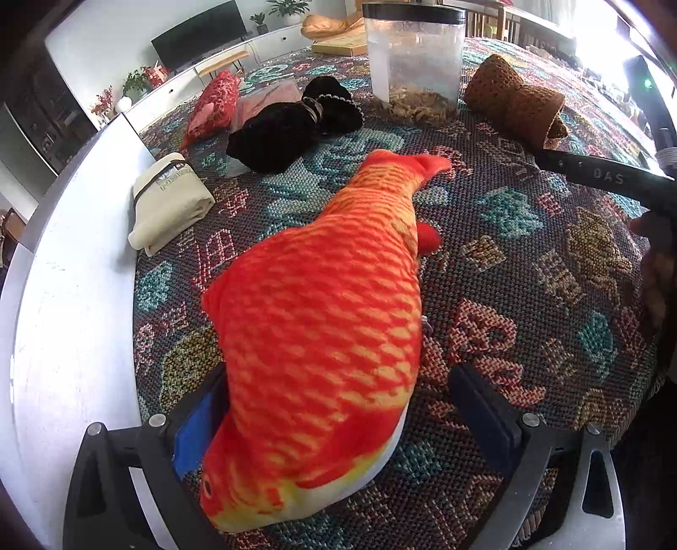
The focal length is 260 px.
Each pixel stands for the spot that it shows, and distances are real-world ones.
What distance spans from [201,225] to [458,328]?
0.188 m

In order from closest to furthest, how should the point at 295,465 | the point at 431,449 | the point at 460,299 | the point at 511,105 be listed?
the point at 295,465 → the point at 431,449 → the point at 460,299 → the point at 511,105

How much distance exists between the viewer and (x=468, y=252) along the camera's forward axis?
0.134 m

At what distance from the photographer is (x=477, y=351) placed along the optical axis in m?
0.111

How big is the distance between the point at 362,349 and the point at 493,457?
60mm

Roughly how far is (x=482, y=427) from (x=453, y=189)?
5.65 inches

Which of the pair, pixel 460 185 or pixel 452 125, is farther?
pixel 452 125

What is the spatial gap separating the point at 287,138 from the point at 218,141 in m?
0.132

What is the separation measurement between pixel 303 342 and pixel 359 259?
31 mm

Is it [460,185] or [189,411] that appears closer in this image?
[189,411]

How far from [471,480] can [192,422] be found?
4.69 inches

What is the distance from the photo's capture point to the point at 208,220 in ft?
0.579

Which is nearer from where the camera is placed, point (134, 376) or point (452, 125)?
point (134, 376)

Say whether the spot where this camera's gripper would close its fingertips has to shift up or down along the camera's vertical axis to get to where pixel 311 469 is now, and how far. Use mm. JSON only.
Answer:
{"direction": "down", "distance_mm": 17}

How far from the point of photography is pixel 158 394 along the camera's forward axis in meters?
0.125

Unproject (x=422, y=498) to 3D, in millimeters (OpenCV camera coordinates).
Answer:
(36, 95, 87)

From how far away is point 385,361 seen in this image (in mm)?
72

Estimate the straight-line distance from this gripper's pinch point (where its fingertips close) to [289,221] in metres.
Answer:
0.092

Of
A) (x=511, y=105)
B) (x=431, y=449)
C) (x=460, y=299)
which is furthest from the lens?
(x=511, y=105)

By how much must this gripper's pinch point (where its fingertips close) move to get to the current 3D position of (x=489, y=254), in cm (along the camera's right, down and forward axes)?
(8.4, -5.5, 0.0)

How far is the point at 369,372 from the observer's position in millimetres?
70

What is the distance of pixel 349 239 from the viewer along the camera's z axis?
8.5 centimetres

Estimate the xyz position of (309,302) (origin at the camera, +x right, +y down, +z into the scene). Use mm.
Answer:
(-10, 4, 76)

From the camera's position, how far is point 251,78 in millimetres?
330

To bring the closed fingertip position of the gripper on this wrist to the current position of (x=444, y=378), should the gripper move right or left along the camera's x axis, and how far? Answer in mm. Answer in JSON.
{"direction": "right", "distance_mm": 47}

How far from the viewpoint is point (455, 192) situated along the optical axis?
0.153 metres

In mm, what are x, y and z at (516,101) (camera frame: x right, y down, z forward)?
(150, -163, 142)
